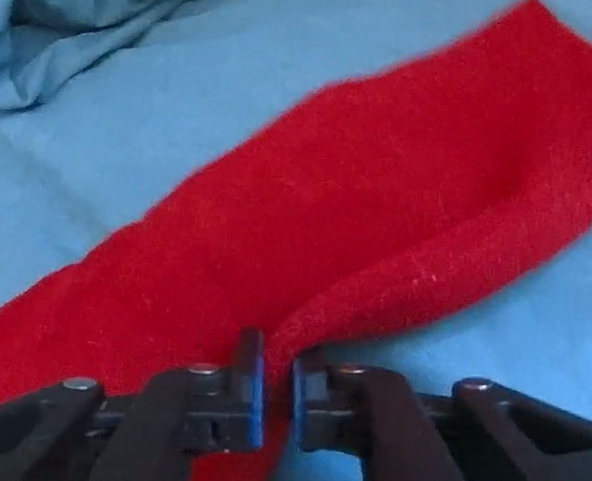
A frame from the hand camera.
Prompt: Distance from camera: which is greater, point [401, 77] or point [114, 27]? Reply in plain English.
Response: Farther: point [114, 27]

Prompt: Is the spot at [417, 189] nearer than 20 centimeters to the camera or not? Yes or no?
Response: yes

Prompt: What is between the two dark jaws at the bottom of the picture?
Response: A piece of red cloth is between the jaws.

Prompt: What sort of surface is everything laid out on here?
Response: Blue fabric

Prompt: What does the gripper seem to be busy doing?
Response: Grasping or handling cloth

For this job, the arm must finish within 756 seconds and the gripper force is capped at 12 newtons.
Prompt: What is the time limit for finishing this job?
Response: The job must be finished within 756 seconds.

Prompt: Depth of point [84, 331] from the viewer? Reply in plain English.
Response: I'd estimate 14.0 centimeters.

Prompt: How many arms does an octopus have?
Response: Eight

